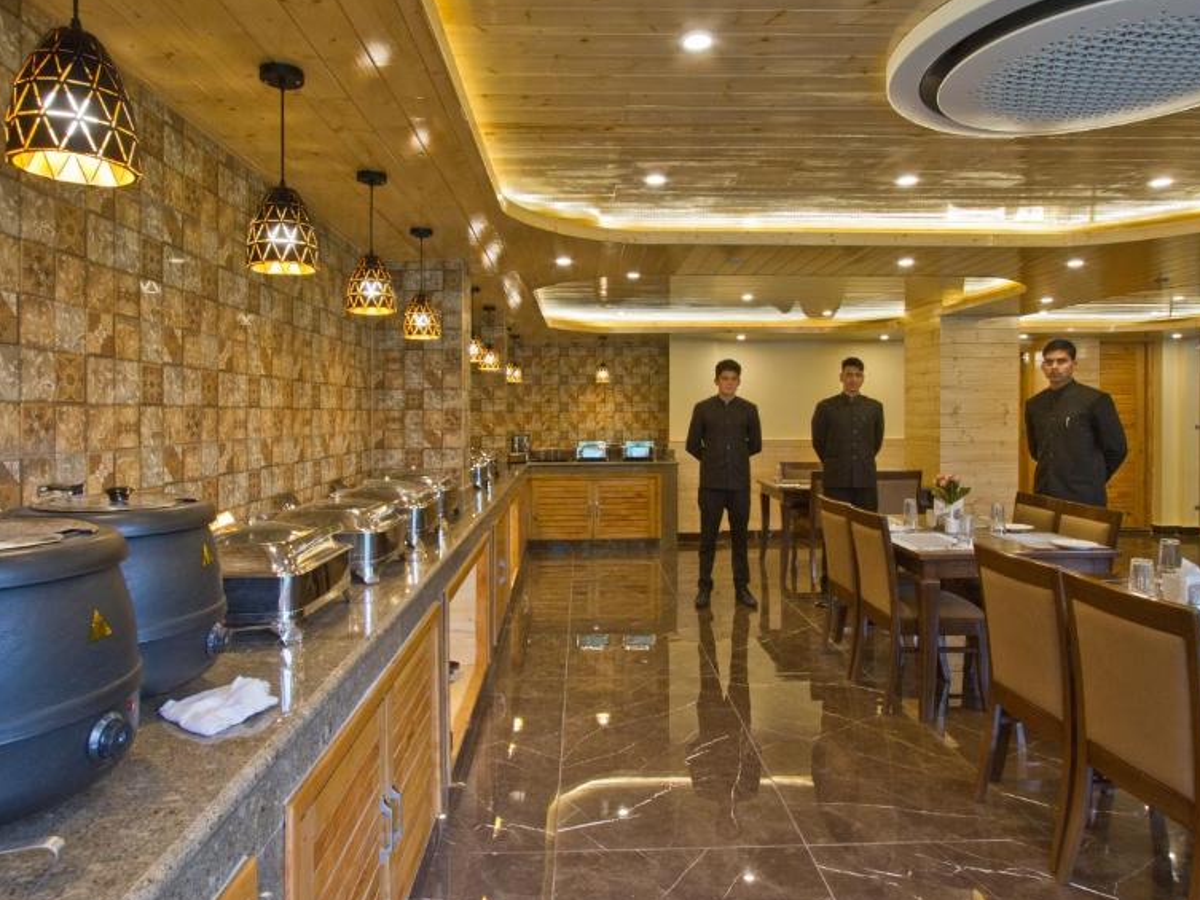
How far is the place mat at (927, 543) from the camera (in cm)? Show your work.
Edge pixels: (890, 540), (973, 543)
Physical size ≈ 40.3 cm
Size in pixels = √((973 − 890)² + (543 − 540)²) = 83 px
Focal length ≈ 830 px
Depth = focal length × physical size / size in pixels = 830 × 40.3 / 83 = 403.0 cm
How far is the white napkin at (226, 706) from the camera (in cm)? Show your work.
Edge pixels: (163, 720), (269, 683)
Physical size ≈ 17.7 cm
Size in pixels = √((269 − 163)² + (720 − 683)²) = 112 px
Depth = focal length × physical size / size in pixels = 830 × 17.7 / 112 = 131.2 cm
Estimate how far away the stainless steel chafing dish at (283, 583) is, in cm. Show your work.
Edge pixels: (222, 583), (351, 583)
Physical size ≈ 28.7 cm
Size in pixels = 351 − 222 = 129 px
Depth = focal length × physical size / size in pixels = 830 × 28.7 / 129 = 184.7 cm
